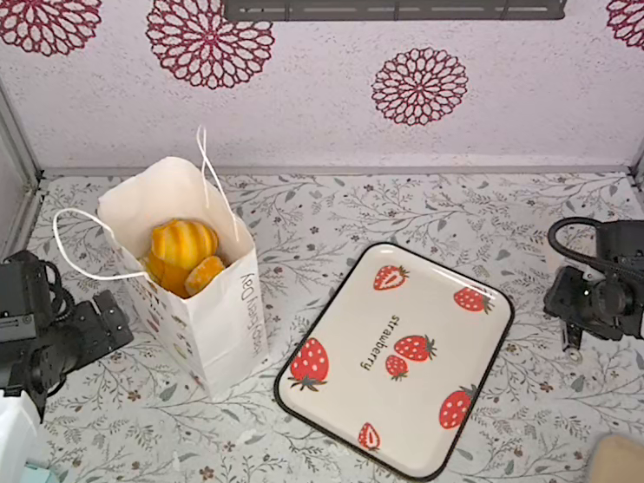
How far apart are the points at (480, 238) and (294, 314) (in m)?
0.365
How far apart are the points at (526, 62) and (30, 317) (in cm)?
88.9
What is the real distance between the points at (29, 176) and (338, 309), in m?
0.671
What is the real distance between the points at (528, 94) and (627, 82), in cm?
17.0
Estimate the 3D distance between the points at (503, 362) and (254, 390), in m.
0.381
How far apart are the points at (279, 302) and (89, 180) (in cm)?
45.8
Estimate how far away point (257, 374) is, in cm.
97.2
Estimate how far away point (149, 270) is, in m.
0.915
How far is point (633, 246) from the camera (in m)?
0.729
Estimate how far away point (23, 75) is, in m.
1.113
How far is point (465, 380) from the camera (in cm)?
96.3
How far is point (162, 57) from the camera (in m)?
1.093
